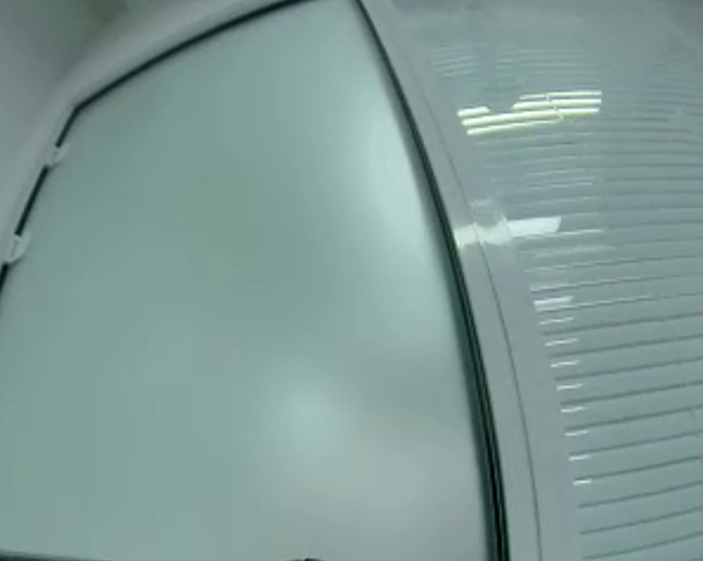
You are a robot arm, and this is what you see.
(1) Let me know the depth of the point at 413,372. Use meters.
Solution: Approximately 0.331 m.
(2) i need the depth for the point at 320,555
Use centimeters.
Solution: Approximately 25.5 cm.
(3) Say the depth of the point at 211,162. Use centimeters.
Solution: Approximately 57.2 cm.
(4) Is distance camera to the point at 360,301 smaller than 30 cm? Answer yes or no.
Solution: No.
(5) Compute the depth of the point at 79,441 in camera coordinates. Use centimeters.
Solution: Approximately 36.5 cm.
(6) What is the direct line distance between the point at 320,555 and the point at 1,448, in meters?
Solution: Approximately 0.584 m.
